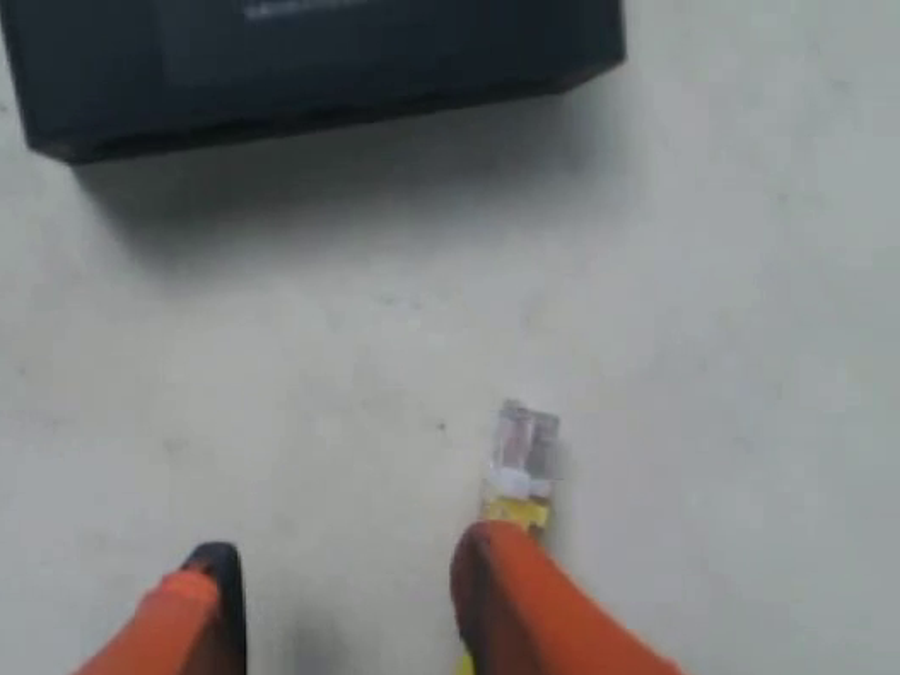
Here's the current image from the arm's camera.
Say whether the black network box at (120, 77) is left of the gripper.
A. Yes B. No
A
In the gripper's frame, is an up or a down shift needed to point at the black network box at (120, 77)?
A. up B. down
A
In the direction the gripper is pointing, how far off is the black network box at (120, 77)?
2.1 centimeters
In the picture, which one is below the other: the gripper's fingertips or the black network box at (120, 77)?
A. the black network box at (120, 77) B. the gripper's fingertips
B
